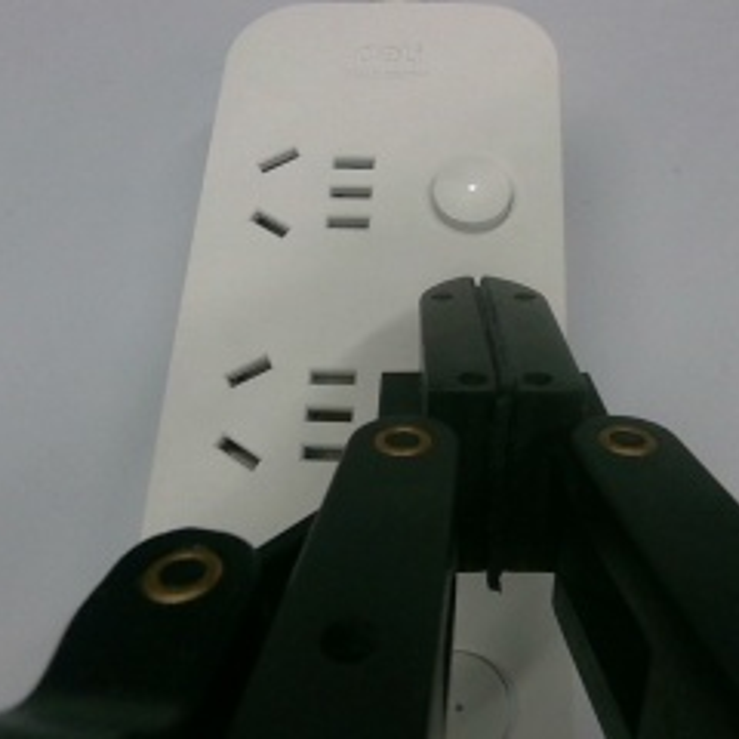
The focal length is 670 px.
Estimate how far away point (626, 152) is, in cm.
16.5
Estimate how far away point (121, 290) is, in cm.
15.6
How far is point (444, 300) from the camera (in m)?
0.104
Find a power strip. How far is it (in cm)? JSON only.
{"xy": [287, 278], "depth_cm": 12.2}
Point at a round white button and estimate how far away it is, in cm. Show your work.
Position in the image: (469, 195)
Edge pixels: (429, 193), (512, 193)
Size in pixels = 512 - 429 = 83 px
Physical size ~ 1.5 cm
Distance from the camera = focal length * physical size / size in pixels = 670 * 1.5 / 83 = 12.1 cm
